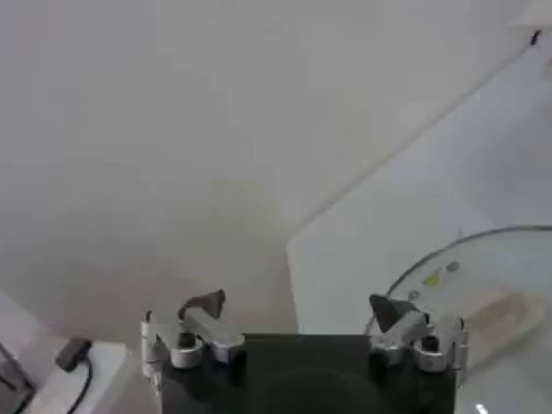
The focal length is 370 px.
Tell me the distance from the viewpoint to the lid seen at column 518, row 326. Roughly 0.299 meters
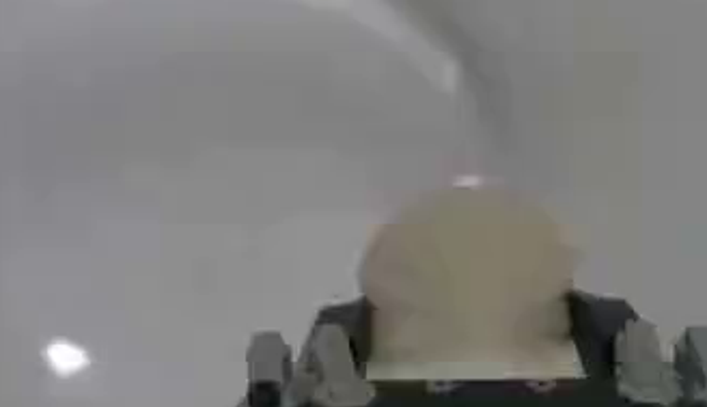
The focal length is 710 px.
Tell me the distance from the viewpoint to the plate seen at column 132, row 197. Roughly 0.362 meters
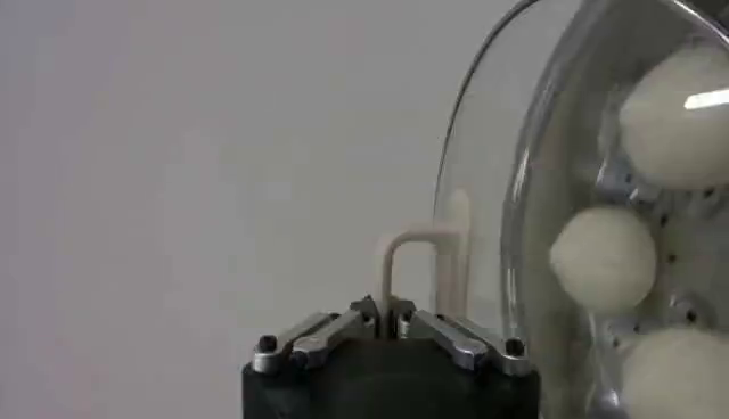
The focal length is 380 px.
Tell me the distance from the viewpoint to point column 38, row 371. Roughly 0.531 meters
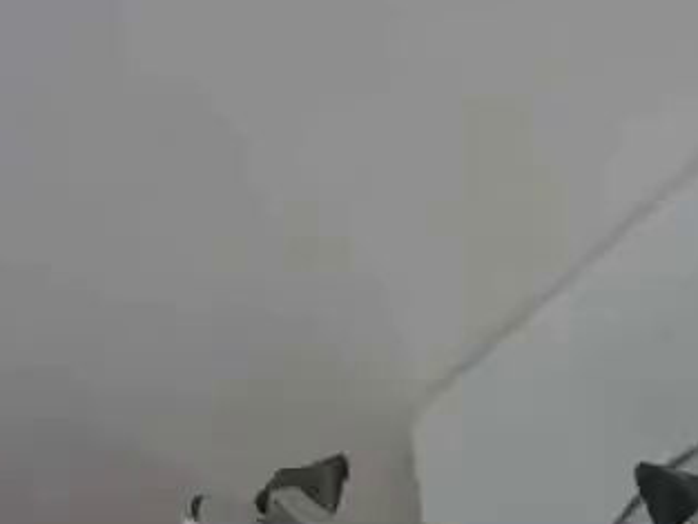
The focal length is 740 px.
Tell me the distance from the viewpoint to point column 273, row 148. Roughly 0.637 meters
